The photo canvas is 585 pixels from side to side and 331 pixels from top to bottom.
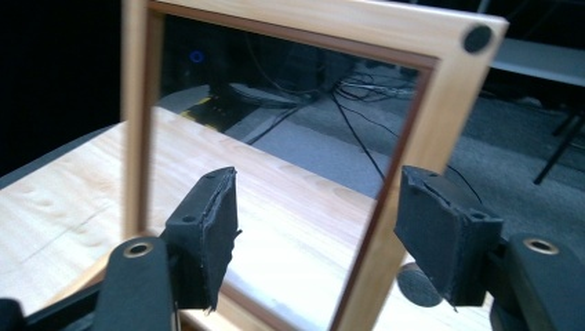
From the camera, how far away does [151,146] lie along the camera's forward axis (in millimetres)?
242

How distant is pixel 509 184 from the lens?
4.137 feet

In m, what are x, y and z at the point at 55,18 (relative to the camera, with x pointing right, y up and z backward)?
(-0.800, 0.498, -1.009)

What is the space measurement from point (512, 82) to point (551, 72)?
310 mm

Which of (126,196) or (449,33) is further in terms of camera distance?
(126,196)

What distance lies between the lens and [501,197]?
1.208 m

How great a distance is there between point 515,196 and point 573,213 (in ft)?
0.631

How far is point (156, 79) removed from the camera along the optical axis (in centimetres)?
22.3

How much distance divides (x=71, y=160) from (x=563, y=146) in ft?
5.155

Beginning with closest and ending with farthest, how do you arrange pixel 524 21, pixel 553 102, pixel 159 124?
pixel 159 124, pixel 524 21, pixel 553 102

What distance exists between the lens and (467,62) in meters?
0.121

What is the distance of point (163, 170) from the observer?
25.3 cm

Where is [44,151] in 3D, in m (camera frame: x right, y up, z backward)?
(-0.959, 0.056, -1.154)

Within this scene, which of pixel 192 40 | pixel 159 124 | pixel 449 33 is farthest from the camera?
pixel 159 124

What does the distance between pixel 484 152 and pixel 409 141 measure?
1527mm

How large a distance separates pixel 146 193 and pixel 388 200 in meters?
0.205

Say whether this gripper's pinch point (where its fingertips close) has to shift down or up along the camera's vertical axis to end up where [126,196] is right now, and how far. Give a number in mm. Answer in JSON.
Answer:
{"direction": "down", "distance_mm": 21}

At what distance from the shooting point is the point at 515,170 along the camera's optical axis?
1316 mm

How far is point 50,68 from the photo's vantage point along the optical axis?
3.466 ft

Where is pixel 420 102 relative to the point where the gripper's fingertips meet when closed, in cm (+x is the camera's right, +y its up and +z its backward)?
(4.8, 3.4, -2.0)

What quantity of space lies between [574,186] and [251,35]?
1.609 meters

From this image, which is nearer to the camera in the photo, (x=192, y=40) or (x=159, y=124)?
(x=192, y=40)

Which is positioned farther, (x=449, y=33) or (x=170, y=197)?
(x=170, y=197)

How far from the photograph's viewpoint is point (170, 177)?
0.831 ft

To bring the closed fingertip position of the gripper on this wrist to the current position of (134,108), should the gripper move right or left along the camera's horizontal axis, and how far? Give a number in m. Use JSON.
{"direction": "left", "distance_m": 0.129}

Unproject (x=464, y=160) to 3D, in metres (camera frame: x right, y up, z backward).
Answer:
(0.789, 0.022, -1.367)

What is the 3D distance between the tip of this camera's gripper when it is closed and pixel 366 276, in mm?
81
